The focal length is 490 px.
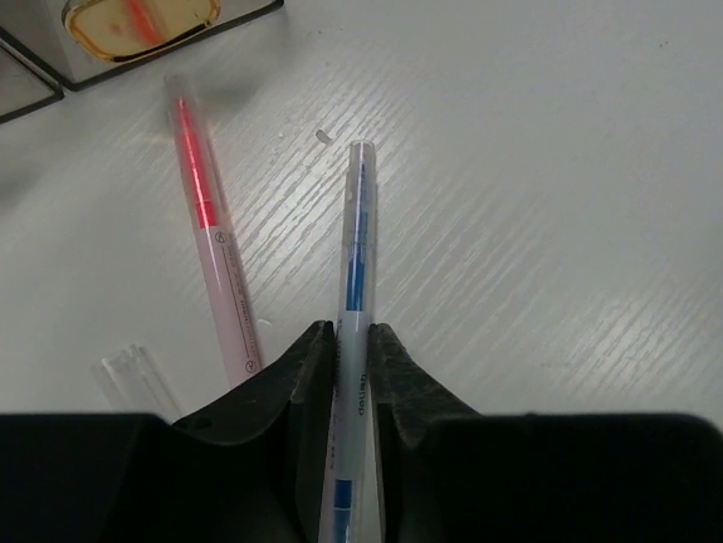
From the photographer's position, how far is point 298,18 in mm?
169

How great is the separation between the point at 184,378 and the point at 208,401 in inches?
0.41

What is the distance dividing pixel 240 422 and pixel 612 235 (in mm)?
131

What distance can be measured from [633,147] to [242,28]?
0.448 feet

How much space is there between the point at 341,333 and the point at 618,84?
12.2cm

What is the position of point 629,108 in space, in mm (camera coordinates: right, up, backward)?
(88, 53, -159)

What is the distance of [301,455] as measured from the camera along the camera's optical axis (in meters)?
0.081

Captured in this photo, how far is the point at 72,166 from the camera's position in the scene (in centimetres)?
16.5

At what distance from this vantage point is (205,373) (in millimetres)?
153

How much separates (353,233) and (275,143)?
40mm

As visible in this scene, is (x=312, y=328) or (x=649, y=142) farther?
(x=649, y=142)

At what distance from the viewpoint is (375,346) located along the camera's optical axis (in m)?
0.119

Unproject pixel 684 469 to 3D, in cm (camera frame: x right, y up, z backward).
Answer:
(2.1, -1.3, -3.1)

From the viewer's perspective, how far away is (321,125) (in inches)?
6.42

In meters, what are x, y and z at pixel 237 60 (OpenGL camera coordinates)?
(-0.042, 0.071, -0.168)

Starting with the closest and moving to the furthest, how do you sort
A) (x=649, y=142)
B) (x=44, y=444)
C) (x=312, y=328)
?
(x=44, y=444) → (x=312, y=328) → (x=649, y=142)

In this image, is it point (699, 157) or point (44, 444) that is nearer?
point (44, 444)

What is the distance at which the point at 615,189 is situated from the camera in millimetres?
156

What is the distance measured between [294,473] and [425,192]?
10.6 centimetres

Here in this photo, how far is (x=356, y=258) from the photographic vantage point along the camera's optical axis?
0.155m

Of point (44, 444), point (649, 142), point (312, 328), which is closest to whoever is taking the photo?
point (44, 444)

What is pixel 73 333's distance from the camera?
0.515 ft
